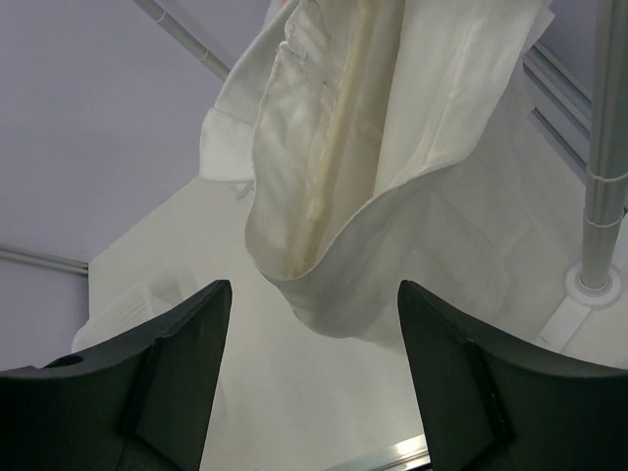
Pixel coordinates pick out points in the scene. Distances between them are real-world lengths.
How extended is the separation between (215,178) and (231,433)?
0.63 m

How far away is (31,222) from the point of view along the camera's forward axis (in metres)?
0.91

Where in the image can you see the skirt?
(383, 157)

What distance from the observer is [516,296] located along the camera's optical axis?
0.51 m

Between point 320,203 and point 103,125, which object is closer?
point 320,203

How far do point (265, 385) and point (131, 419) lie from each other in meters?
0.65

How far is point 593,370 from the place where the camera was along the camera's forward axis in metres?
0.07

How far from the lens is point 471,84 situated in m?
0.18

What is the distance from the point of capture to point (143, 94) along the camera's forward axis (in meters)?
0.73

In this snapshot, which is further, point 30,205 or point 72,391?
point 30,205

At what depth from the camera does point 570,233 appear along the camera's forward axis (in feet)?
1.63

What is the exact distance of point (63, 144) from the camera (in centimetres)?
76.8

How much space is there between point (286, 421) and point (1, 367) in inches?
26.50

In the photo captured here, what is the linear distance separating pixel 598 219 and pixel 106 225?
1056mm

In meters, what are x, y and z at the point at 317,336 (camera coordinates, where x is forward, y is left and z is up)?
(0.651, 0.001, -0.163)

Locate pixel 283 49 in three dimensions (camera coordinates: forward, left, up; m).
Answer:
(0.174, 0.016, 0.087)

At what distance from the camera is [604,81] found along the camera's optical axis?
0.15 metres

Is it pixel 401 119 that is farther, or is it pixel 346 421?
pixel 346 421
